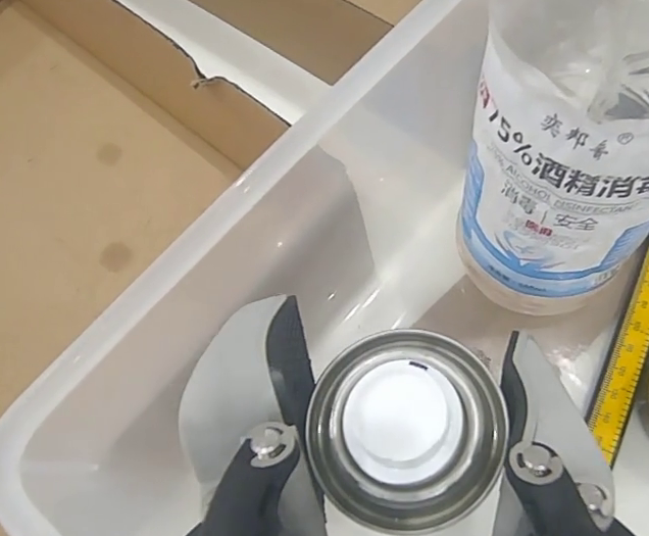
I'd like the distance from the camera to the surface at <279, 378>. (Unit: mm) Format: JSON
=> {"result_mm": 113}
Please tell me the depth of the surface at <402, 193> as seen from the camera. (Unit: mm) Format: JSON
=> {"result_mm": 190}
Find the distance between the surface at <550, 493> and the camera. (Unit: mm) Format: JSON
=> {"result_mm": 76}
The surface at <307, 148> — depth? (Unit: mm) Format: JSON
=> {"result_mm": 132}
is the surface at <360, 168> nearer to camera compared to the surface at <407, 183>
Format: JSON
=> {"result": true}
